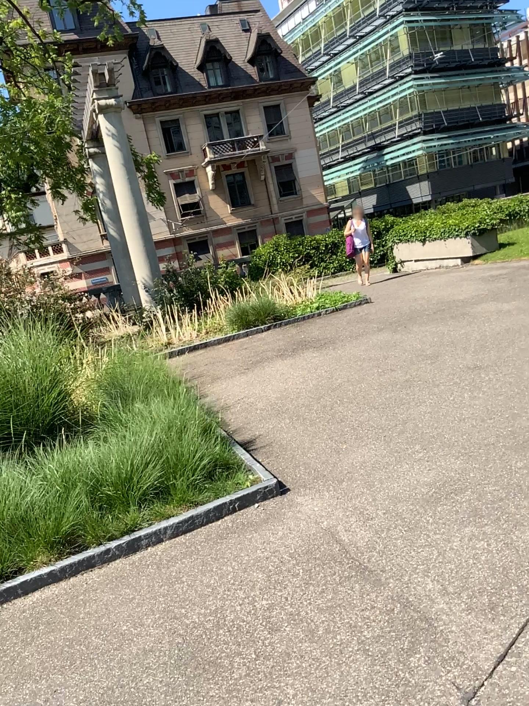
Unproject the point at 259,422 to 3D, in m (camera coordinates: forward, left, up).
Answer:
(4.47, 0.03, -0.59)

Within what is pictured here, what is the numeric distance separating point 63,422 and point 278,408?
1658 millimetres

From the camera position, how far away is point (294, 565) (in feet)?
8.44

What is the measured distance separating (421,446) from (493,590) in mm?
1431

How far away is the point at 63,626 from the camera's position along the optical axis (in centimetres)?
254

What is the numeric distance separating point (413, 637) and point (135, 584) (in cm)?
134

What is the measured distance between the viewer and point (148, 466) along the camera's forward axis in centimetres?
339

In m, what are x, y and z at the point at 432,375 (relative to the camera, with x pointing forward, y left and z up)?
(4.80, -1.40, -0.25)

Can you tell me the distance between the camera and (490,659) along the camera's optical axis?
1.79 meters

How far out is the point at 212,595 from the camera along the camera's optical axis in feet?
8.19

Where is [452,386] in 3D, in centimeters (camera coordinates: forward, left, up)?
(443, -143, -31)

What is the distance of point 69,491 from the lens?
3.23 meters

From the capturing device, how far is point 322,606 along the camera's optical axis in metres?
2.25

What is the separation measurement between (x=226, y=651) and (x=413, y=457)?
1.66 metres

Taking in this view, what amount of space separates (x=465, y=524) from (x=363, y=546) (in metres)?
0.45

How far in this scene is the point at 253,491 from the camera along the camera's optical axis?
331cm

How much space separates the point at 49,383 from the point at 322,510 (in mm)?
2618

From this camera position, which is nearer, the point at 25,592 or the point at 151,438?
the point at 25,592

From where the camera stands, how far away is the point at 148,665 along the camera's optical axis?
2164 millimetres
